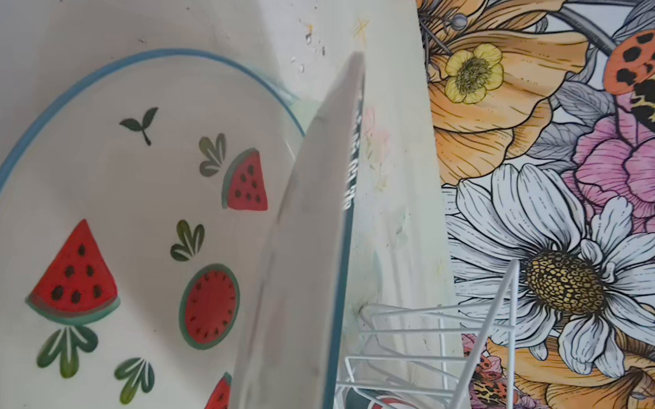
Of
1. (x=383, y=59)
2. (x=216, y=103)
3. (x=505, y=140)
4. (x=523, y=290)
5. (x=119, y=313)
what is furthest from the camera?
(x=523, y=290)

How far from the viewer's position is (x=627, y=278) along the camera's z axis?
0.55m

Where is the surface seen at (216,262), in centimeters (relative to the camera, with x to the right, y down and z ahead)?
(-5.6, 2.7, 18.8)

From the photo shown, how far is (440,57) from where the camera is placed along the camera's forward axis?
0.49 metres

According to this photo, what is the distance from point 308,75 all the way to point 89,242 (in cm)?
19.8

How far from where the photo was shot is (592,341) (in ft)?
2.04

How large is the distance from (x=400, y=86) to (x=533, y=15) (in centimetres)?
13.2

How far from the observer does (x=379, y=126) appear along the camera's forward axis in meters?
0.39

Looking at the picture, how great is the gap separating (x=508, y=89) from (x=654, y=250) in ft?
0.76

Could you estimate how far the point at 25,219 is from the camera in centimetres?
10.7

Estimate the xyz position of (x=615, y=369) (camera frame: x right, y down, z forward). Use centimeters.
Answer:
(38.6, 21.8, 63.0)

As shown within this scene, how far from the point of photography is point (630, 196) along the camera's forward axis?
1.616 feet

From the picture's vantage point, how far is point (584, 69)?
0.44 m

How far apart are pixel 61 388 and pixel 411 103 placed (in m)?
0.41

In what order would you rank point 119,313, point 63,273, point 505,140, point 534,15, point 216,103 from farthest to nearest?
point 505,140 → point 534,15 → point 216,103 → point 119,313 → point 63,273

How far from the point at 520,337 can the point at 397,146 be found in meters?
0.41

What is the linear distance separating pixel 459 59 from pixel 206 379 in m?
0.42

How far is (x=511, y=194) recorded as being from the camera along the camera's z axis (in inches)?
21.45

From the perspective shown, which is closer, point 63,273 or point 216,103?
point 63,273

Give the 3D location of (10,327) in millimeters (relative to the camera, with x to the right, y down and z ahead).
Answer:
(-100, 36, 104)

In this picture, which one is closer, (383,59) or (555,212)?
(383,59)

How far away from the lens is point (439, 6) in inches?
18.03

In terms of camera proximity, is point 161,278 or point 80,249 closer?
point 80,249
